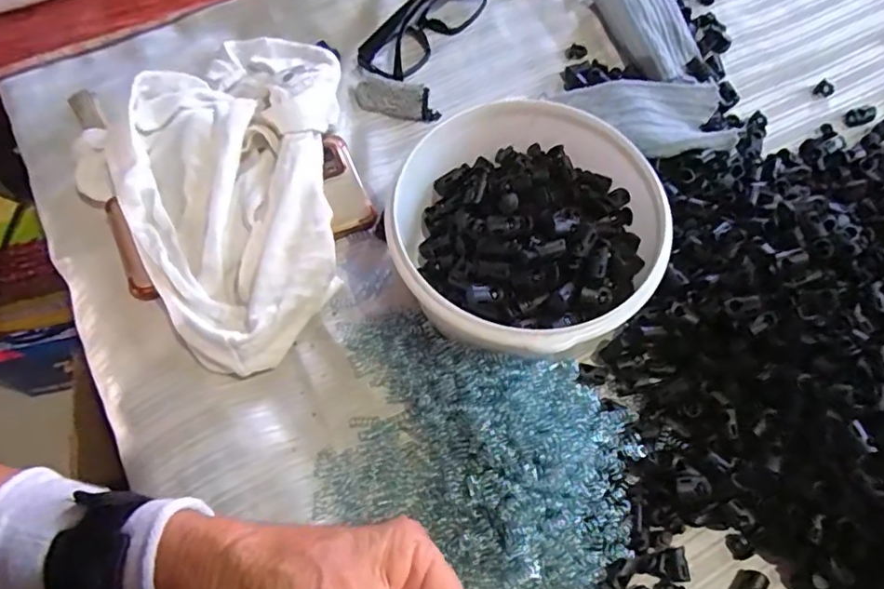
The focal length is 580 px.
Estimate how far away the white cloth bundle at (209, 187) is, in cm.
39.8
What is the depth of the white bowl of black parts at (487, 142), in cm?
37.0
